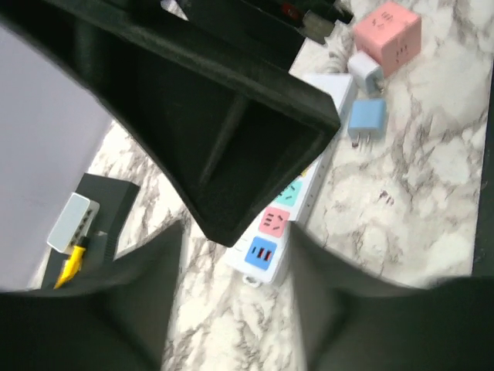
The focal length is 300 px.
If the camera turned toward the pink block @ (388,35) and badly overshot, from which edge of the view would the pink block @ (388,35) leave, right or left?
Left.
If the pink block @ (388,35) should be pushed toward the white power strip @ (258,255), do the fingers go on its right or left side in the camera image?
Right.
